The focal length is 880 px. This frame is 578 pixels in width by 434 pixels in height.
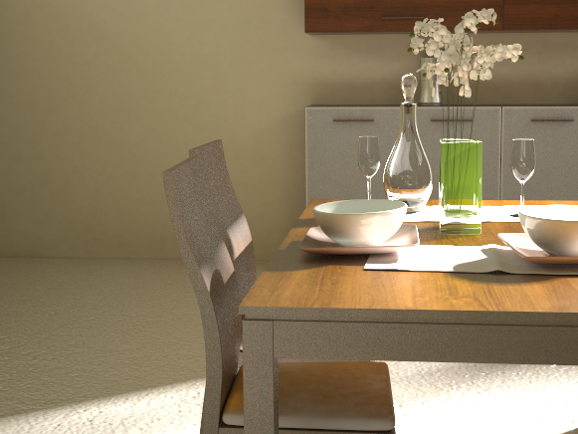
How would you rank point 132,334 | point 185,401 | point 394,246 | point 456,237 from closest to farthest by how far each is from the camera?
1. point 394,246
2. point 456,237
3. point 185,401
4. point 132,334

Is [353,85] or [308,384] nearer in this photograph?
[308,384]

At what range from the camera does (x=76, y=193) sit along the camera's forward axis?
5875 millimetres

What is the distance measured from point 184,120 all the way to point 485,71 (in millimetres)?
3603

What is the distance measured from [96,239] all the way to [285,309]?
442 centimetres

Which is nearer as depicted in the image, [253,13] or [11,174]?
[253,13]

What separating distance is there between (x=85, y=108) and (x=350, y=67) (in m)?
1.75

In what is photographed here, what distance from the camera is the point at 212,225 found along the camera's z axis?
7.34ft

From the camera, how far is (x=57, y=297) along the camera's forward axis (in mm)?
4939

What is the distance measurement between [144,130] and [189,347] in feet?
7.02

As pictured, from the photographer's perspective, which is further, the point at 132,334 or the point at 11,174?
the point at 11,174

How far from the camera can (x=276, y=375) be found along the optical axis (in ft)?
5.69

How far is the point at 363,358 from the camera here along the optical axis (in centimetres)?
168

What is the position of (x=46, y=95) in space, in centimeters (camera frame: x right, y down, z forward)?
(-159, -80, 579)

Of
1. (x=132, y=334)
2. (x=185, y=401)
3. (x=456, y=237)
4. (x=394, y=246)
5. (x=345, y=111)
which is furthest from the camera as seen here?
(x=345, y=111)

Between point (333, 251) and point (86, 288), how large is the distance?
10.9 feet

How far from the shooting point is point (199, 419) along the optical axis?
10.5ft

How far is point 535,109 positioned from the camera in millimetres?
5083

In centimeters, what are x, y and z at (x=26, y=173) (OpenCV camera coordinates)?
(-174, -29, 589)

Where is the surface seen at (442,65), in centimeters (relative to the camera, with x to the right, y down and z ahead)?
(40, -39, 225)

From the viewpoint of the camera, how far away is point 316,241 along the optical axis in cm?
222

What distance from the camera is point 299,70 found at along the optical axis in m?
5.56

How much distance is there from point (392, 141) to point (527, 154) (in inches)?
105
